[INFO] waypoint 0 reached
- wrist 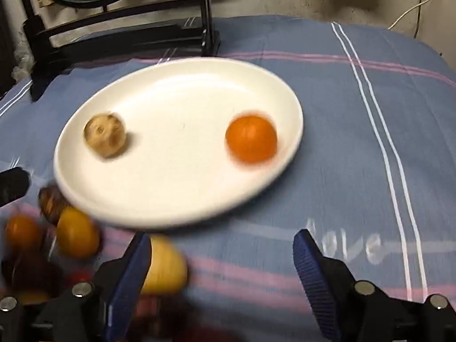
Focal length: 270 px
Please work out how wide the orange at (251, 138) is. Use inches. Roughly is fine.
2 inches.

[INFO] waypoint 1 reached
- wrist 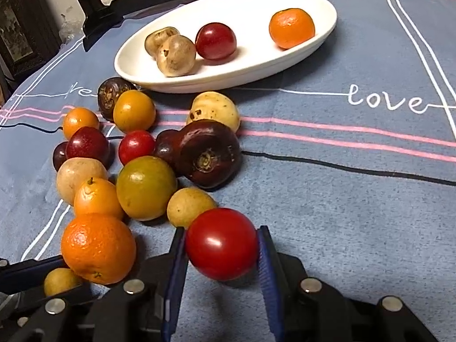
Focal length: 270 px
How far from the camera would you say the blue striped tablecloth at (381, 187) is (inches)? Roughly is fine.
5 inches.

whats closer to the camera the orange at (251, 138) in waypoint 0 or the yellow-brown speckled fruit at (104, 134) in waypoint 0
The orange.

